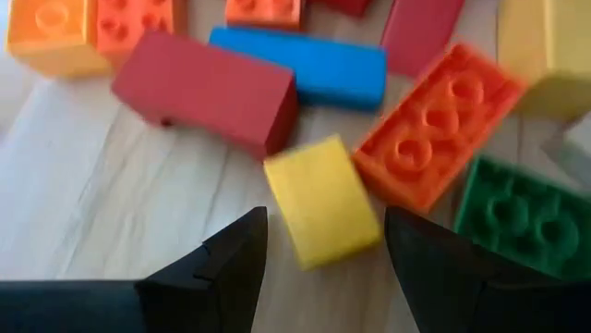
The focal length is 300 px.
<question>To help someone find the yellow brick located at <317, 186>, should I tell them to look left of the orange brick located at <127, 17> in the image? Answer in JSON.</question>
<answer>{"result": "no"}</answer>
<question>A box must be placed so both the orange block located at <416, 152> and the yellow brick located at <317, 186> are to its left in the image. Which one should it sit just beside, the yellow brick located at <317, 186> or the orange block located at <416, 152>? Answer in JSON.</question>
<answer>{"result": "the orange block"}</answer>
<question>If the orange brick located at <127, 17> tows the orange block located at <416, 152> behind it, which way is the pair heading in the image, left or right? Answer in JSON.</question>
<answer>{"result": "left"}</answer>
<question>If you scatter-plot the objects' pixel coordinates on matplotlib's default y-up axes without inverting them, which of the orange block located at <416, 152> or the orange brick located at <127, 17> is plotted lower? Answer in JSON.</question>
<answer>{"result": "the orange brick"}</answer>
